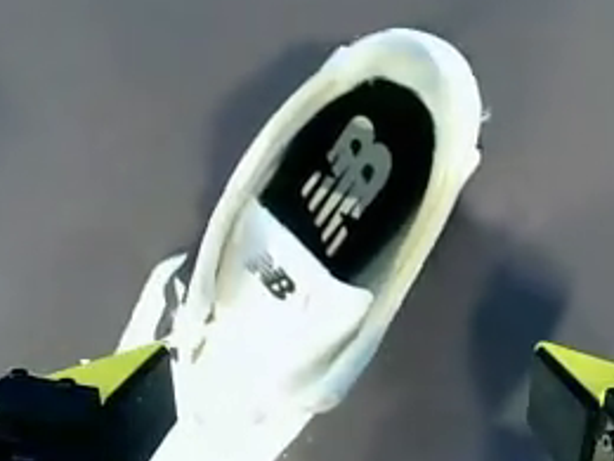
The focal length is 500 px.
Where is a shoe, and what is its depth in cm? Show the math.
Position in the image: (312, 268)
Opposite edges: (212, 215), (380, 340)
Size in the image = √((380 - 212)² + (340 - 215)²) = 209 px
Physical size ≈ 7.5 cm
Distance from the camera = focal length × physical size / size in the image = 500 × 7.5 / 209 = 17.9 cm
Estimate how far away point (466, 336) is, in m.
0.264
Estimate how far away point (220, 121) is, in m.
0.264
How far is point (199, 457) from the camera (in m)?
0.192
